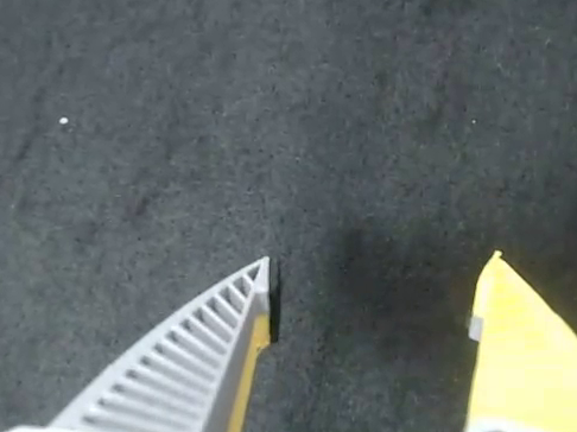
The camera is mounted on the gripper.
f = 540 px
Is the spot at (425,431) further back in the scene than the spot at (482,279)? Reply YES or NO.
YES.
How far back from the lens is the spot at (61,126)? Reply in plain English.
It's about 0.156 m away.
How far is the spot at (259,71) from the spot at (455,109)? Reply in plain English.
I'd say 0.053 m.
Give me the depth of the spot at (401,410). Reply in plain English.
Estimated at 0.143 m.
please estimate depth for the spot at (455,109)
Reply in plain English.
The camera is 0.138 m from the spot at (455,109).
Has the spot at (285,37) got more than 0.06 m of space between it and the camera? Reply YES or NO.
YES.
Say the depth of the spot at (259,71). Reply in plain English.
Its depth is about 0.145 m.
